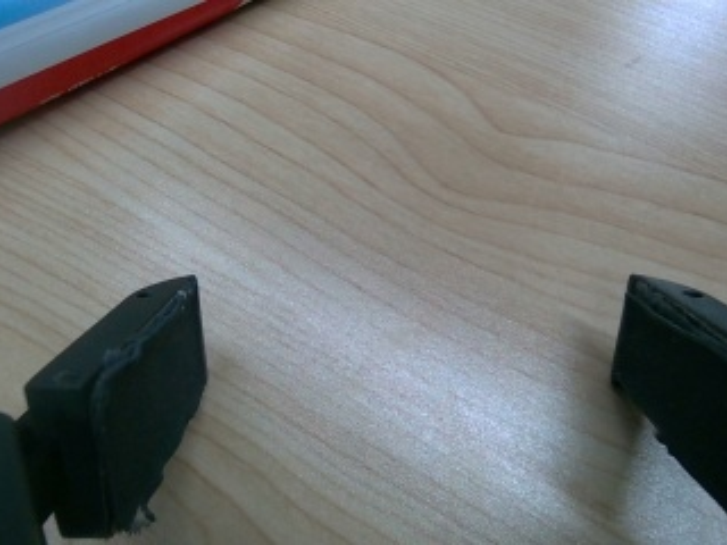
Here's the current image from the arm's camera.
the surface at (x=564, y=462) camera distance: 3.7 inches
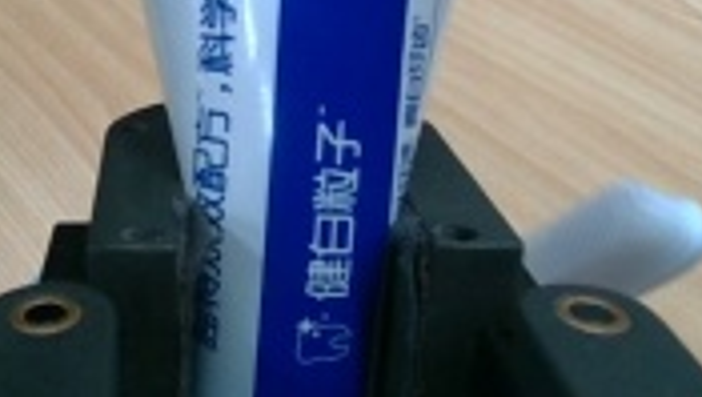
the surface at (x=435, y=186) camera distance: 3.5 inches
